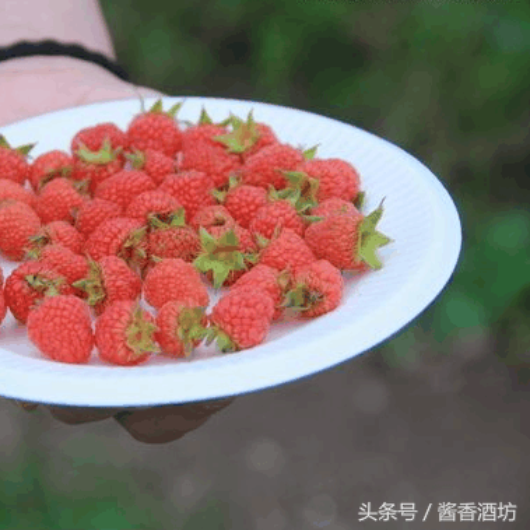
What is the longest dimension of the raspberry at <348, 239>? Answer: Approximately 24 millimetres.
